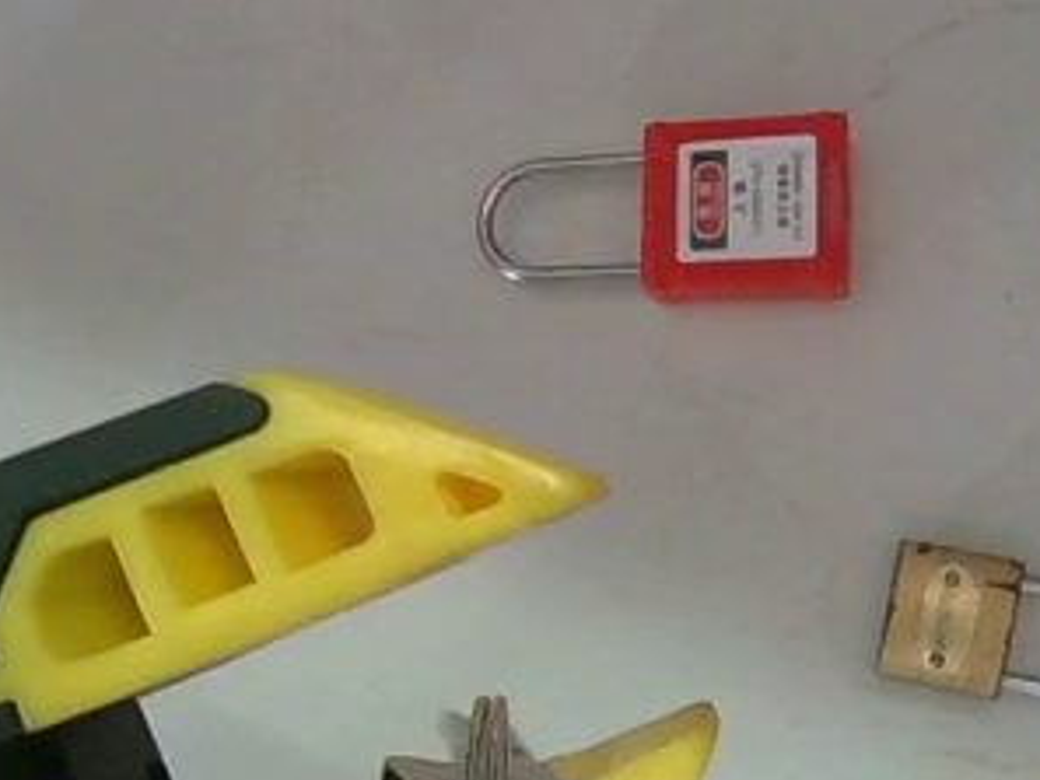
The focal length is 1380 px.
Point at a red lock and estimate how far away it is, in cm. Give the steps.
Pixel: (744, 197)
Opposite edges: (660, 124), (668, 298)
Apparent size = sqrt((668 - 660)^2 + (298 - 124)^2) = 174 px
Real size ≈ 4.0 cm
Depth = focal length * real size / apparent size = 1380 * 4.0 / 174 = 31.7 cm
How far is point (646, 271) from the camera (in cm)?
30.8
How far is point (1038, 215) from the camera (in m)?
0.301
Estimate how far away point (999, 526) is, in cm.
29.9
